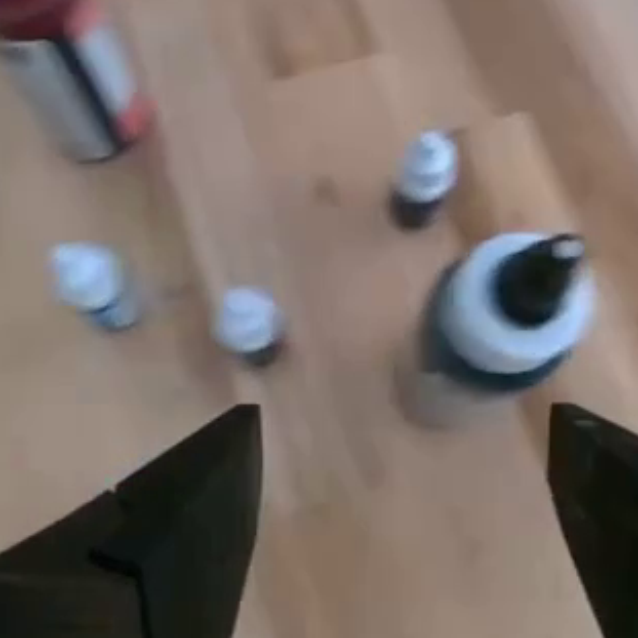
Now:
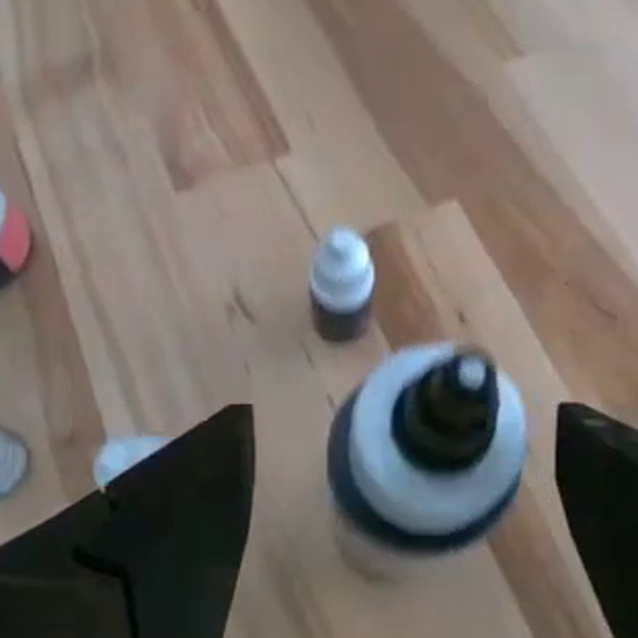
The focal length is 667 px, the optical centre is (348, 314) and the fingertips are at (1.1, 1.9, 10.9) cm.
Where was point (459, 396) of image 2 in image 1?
[554, 263]
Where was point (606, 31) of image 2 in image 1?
out of view
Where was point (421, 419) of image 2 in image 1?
[519, 280]
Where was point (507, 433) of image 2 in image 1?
[575, 303]
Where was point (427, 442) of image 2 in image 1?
[519, 298]
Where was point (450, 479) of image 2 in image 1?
[530, 329]
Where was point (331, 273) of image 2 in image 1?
[416, 168]
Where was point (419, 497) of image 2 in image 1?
[499, 342]
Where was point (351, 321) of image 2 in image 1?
[424, 211]
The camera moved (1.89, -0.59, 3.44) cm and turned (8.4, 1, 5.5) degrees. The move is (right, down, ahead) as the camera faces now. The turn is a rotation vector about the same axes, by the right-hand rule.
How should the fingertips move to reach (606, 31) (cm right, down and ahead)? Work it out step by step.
In image 1: out of view, so can't triangulate
Depth by eye: about 26.2 cm
Right of the camera = (x - centre x) * depth / focal length = (606 - 348) * 26.2 / 667 = 10.1 cm
Down from the camera = (y - centre y) * depth / focal length = (31 - 314) * 26.2 / 667 = -11.1 cm
From the fingertips = (right, down, depth) - fingertips = (10.1, -11.1, 26.2) - (1.1, 1.9, 10.9) = (9.0, -13.0, 15.3) cm
Between the fingers? no
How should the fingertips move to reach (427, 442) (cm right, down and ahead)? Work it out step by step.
In image 1: (519, 298)
Lens distortion: small
Without the rotation = (519, 298) rotated by (-8.4, -1, -5.5) degrees = (510, 380)
Parallax in x = 510 - 427 = 83 px
Pixels from centre = 510 - 348 = 162 px
Depth = (focal length * move right - pixels from centre * move ahead) / parallax = (667 * 1.89 - 162 * 3.44) / 83 = (1260.63 - 557.28) / 83 = 703.35 / 83 = 8.5 cm
Right of the camera = (x - centre x) * depth / focal length = (427 - 348) * 8.5 / 667 = 1.0 cm
Down from the camera = (y - centre y) * depth / focal length = (442 - 314) * 8.5 / 667 = 1.6 cm
From the fingertips = (right, down, depth) - fingertips = (1.0, 1.6, 8.5) - (1.1, 1.9, 10.9) = (-0.1, -0.3, -2.4) cm
Between the fingers? maybe
